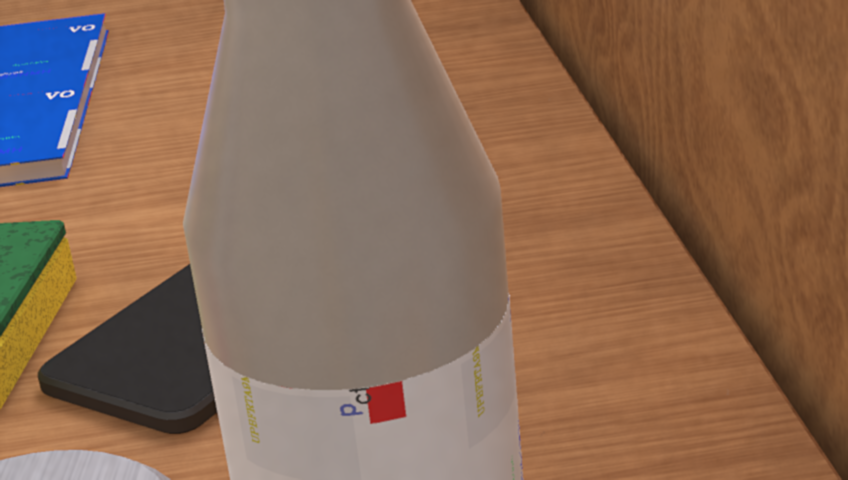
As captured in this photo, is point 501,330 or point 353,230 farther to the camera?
point 501,330

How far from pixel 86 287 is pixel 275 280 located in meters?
0.32

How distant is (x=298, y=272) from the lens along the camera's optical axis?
24.9 cm

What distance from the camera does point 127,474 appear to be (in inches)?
14.97

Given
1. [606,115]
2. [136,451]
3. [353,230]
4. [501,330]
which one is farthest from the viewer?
[606,115]

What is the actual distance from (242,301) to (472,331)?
42mm

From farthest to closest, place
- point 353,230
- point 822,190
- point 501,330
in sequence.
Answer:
point 822,190, point 501,330, point 353,230

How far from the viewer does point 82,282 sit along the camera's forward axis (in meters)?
0.56

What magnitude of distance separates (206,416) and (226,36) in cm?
22.9

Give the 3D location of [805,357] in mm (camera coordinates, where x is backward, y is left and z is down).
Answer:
(-451, -118, 36)

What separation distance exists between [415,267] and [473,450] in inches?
1.71

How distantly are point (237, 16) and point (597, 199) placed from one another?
13.67 inches

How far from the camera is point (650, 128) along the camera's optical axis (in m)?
0.60

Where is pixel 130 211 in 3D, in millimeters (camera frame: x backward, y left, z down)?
(-611, 123, -12)

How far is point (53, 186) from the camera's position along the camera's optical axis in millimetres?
642

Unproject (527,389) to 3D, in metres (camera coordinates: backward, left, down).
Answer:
(-0.462, -0.033, 0.047)

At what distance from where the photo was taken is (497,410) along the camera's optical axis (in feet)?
0.91

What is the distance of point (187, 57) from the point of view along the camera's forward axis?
78.0 centimetres

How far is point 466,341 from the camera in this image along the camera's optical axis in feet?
0.87

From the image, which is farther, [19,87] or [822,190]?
[19,87]

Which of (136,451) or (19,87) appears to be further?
(19,87)

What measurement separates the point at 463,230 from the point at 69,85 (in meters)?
0.51

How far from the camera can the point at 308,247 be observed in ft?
0.81
